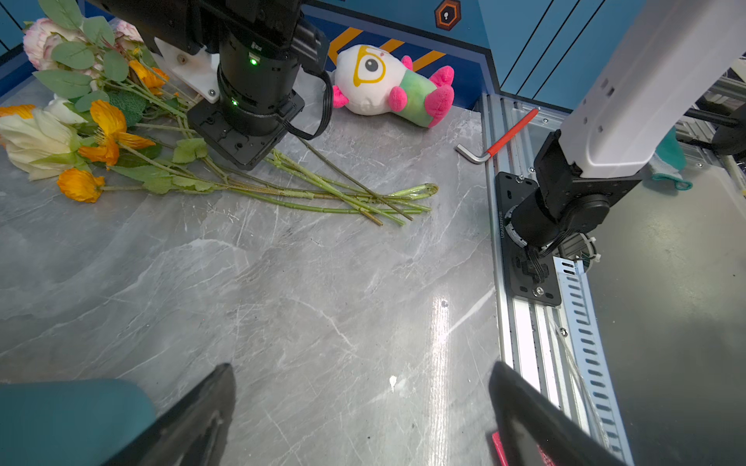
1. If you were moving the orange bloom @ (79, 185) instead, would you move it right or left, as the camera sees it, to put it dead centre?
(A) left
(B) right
(B) right
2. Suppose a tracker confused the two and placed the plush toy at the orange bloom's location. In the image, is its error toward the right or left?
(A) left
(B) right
(A) left
